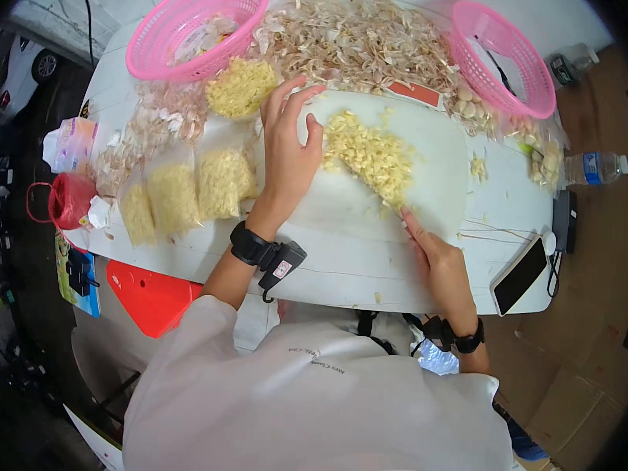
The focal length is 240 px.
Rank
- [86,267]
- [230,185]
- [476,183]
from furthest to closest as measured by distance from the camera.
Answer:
[86,267] → [476,183] → [230,185]

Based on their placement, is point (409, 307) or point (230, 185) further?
point (409, 307)

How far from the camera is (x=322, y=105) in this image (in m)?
0.309

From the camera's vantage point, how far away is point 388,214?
12.67 inches

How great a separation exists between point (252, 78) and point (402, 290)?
0.365m

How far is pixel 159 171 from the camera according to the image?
0.899 ft

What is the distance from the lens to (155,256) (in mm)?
342

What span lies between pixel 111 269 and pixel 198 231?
1.836 ft

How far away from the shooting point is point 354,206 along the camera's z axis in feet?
1.058

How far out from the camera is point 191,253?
34.2cm

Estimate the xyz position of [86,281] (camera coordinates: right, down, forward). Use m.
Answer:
(-0.921, 0.190, 0.635)

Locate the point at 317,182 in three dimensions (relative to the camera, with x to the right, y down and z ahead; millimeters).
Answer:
(5, -72, 321)

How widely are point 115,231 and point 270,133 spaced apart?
1.167ft

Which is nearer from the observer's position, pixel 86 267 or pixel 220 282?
pixel 220 282

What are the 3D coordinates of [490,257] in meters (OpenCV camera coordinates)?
(0.303, 0.038, 0.332)

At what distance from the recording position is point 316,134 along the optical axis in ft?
0.805

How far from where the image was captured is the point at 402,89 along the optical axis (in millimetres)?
299

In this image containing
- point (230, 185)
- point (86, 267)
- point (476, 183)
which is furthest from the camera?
point (86, 267)

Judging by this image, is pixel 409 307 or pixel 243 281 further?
pixel 409 307

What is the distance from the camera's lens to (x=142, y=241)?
30.3 cm

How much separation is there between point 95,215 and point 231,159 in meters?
0.300

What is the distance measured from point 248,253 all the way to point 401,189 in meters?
0.221

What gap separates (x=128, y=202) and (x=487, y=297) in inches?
24.03
